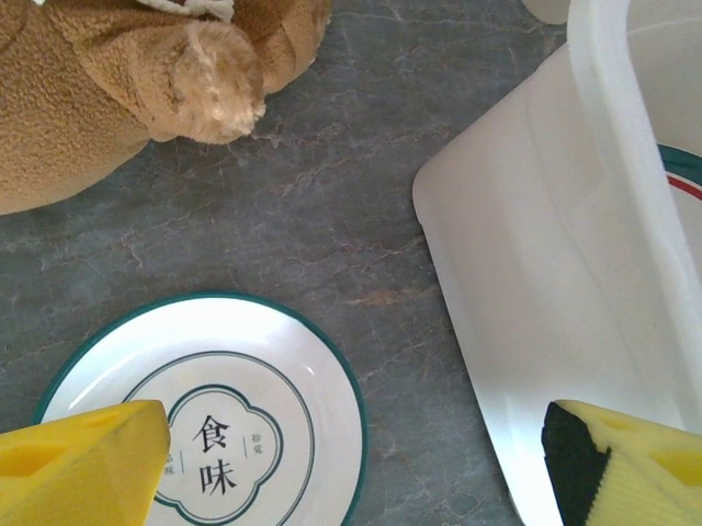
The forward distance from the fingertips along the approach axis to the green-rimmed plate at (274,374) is 13 cm.
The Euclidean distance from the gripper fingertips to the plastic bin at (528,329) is 17 cm.
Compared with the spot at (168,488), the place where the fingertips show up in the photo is higher.
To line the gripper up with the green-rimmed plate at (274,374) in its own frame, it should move 5 cm left and 10 cm down.
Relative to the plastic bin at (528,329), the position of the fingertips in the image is lower.
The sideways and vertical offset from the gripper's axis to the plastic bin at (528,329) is 10 cm right and 6 cm down.
